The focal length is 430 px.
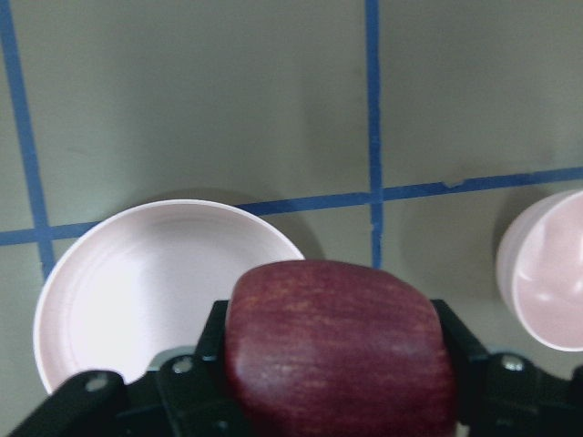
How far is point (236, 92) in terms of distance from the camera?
0.296m

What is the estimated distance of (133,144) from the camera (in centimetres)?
29.5

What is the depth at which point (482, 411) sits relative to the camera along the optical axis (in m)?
0.085

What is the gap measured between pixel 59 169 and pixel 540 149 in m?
0.357

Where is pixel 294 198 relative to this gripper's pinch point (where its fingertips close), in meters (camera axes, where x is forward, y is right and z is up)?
(0.157, -0.015, 0.053)

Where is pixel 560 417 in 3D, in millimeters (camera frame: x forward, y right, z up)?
(96, 60, -46)

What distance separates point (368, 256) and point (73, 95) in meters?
0.238

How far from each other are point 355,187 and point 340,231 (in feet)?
0.118

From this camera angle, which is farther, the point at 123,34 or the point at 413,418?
the point at 123,34

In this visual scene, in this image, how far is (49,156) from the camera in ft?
0.948

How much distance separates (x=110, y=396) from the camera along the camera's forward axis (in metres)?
0.098

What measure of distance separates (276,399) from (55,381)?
0.822 ft

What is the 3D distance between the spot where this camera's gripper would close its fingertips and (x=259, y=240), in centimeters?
15.1

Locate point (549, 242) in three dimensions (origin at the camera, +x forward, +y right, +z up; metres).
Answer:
(0.336, 0.198, -0.020)

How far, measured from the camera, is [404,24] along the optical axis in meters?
0.302

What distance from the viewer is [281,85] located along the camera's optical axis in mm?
299

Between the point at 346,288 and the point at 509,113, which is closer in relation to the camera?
the point at 346,288

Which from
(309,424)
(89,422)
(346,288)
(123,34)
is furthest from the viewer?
(123,34)

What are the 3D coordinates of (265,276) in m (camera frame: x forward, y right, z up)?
(0.150, -0.012, -0.021)

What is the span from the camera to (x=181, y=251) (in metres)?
0.309

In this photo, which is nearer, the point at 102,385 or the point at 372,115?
the point at 102,385

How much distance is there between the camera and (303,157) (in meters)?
0.311

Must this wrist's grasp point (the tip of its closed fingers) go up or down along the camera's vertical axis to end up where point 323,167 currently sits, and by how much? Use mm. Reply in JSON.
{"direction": "up", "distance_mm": 75}

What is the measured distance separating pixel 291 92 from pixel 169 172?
103 mm

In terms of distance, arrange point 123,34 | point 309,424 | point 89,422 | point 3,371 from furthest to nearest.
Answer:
1. point 3,371
2. point 123,34
3. point 309,424
4. point 89,422

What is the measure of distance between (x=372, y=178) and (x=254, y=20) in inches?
5.46

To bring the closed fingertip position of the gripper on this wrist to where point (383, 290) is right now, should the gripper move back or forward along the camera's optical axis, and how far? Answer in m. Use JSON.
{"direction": "back", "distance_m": 0.024}
